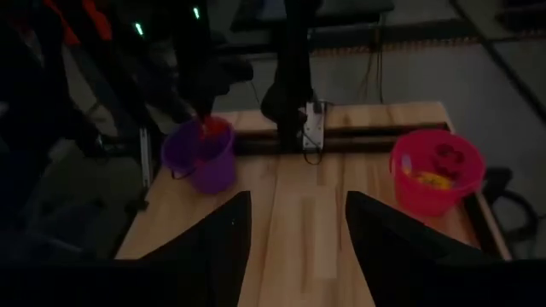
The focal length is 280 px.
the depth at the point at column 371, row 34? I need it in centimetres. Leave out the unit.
279.8
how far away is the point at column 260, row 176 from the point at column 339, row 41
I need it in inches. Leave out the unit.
99.1
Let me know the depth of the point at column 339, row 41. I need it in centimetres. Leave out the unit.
279.7
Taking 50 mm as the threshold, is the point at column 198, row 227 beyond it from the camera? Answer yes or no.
Yes
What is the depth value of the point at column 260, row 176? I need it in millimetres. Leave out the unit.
695
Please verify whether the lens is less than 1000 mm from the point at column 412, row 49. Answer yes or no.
No
